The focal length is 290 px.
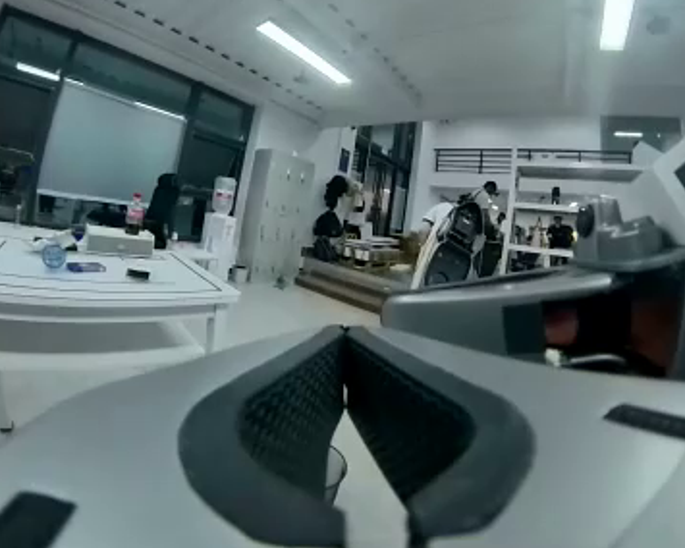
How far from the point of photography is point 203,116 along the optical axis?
338.4cm

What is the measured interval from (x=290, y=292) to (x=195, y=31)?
3.415m

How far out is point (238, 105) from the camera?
373.9 centimetres

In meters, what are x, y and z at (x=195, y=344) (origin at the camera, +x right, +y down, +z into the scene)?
(-0.466, 0.245, 0.915)

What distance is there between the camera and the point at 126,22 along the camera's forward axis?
6.156 feet

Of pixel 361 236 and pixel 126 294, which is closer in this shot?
pixel 126 294

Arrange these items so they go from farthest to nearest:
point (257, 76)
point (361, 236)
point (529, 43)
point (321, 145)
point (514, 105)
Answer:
point (361, 236) > point (321, 145) > point (257, 76) > point (514, 105) > point (529, 43)

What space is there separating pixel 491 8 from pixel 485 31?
1.069ft

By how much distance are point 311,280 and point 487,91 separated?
3521 millimetres

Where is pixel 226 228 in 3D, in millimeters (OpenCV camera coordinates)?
(-1391, -499, 3346)

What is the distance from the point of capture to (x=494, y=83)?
274.2cm

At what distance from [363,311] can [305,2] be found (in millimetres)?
3218

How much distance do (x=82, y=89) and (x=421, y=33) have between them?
372.8 centimetres

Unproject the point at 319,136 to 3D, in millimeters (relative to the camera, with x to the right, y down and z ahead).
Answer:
(-420, -2447, 4791)

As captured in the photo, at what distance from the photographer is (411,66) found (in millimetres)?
2698

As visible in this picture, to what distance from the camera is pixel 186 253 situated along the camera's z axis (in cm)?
281.4

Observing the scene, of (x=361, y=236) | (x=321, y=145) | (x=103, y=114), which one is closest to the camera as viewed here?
(x=103, y=114)

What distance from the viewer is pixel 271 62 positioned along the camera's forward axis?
3.003 m

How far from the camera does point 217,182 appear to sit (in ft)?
10.870

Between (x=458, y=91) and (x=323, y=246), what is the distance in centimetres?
321.2

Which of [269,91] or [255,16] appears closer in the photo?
[255,16]

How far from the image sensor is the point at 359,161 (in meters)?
5.597
